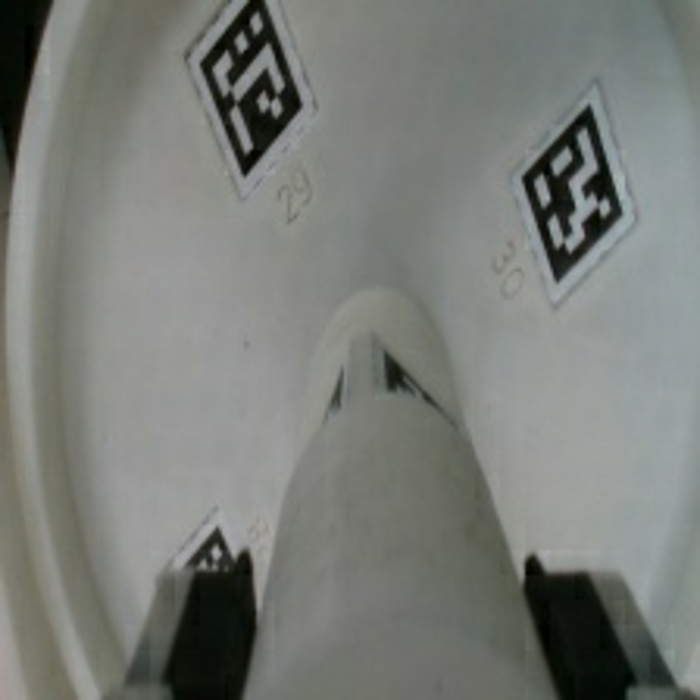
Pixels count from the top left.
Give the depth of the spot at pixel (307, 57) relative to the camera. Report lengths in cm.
13.4 cm
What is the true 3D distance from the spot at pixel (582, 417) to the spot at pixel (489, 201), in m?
0.046 m
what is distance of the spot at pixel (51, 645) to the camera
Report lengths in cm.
14.9 cm
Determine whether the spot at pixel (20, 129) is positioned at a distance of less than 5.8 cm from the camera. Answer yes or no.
No
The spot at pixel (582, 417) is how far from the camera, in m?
0.145 m
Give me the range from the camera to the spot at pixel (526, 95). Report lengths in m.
0.134 m
